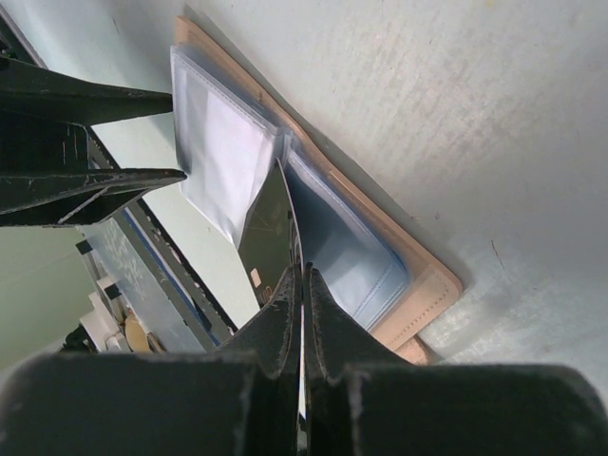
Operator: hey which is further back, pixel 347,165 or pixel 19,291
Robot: Pixel 19,291 is deeper.
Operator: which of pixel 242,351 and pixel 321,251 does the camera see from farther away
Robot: pixel 321,251
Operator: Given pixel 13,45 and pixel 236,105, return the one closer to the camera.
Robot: Pixel 236,105, I think.
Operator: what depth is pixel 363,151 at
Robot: Around 132 millimeters.
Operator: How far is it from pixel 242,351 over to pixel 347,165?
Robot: Estimated: 83 millimeters.
